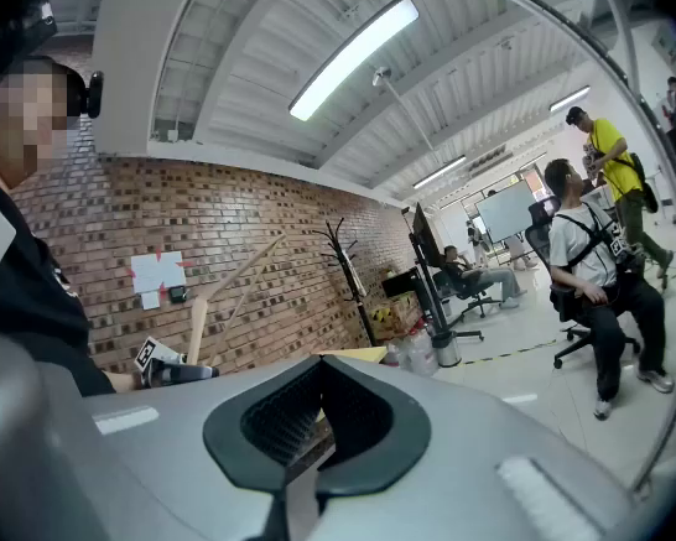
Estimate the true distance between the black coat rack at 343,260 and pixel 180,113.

1.91 metres or so.

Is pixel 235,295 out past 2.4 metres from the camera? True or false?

False.

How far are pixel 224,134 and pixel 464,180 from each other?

About 5.62 metres, straight-line.

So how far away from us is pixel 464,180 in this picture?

It's roughly 4.37 metres from the lens.

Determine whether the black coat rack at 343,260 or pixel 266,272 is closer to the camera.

Pixel 266,272 is nearer the lens.

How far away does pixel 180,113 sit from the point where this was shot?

It's roughly 0.94 metres from the lens.

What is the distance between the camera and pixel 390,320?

Maybe 1.74 metres.

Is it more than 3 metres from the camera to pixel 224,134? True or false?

False.

